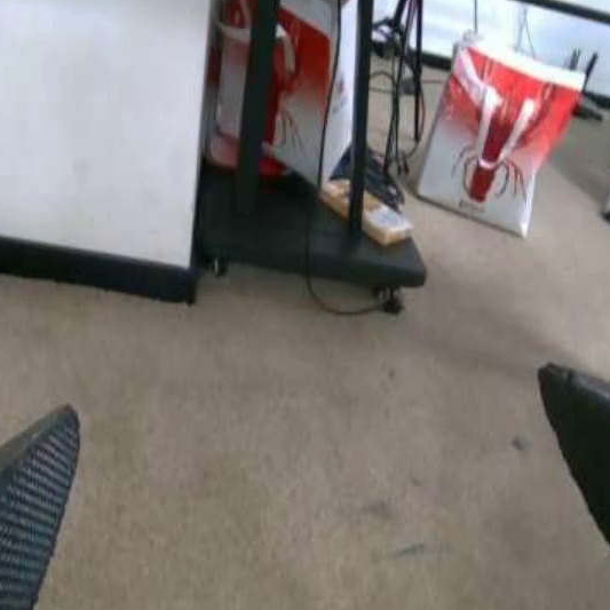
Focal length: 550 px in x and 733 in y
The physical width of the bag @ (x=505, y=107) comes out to 27.4 centimeters.
